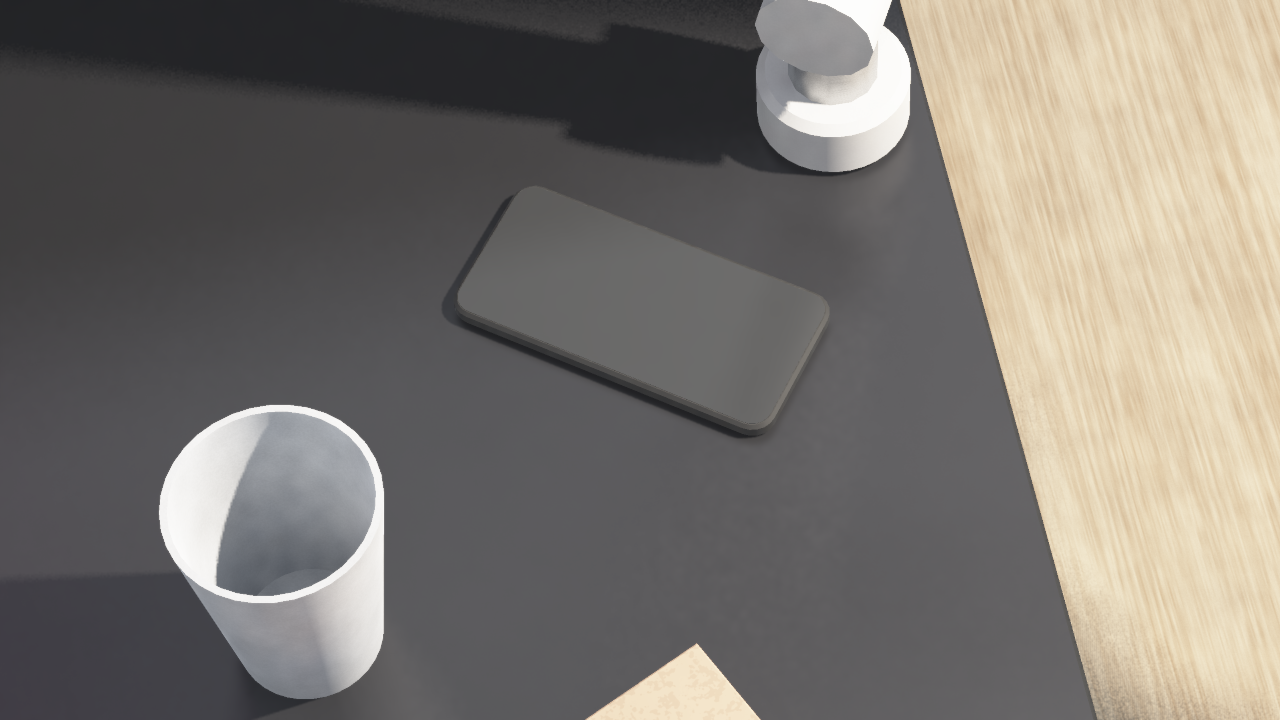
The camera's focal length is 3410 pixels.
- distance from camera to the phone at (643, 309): 1.47m
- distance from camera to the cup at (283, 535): 1.40m
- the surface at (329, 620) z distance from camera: 1.32m
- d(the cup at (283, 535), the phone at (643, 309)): 0.19m
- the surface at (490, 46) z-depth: 1.56m
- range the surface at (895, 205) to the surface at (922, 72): 0.94m
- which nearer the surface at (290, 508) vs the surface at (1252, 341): the surface at (290, 508)
